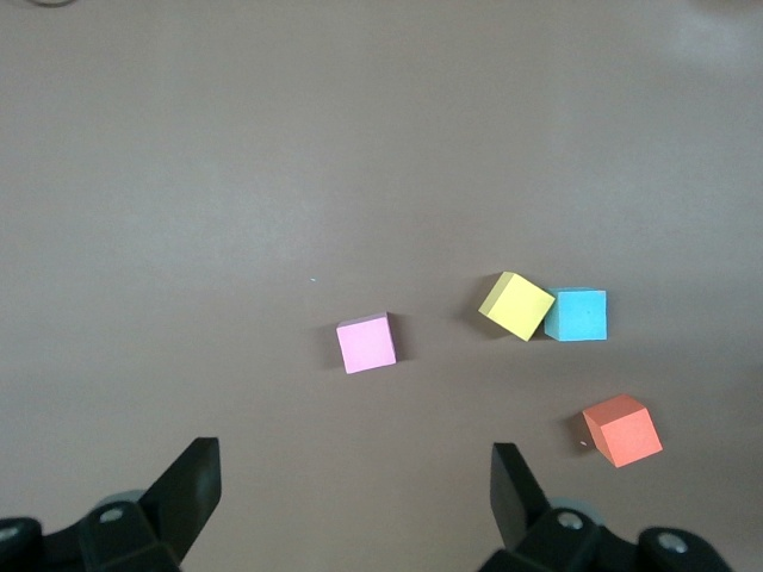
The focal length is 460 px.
**If the robot must leave behind whichever item appears nearer the top of the photo, which of the light blue block @ (576,318) or the orange block @ (621,426) does it take? Answer in JSON.**
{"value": "the orange block"}

**The arm nudges the yellow block @ (515,304) directly toward the purple block @ (366,344). In which image direction does the yellow block @ (515,304) move, left or right? Answer in JSON.**
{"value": "left"}

**If the yellow block @ (515,304) were pushed directly away from the centre of the photo, which way would it move in the image, right or left? Answer in JSON.**
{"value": "right"}

**If I want a cropped picture showing the purple block @ (366,344) without the light blue block @ (576,318), should I cut from the left or right side? Answer in JSON.**
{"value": "right"}

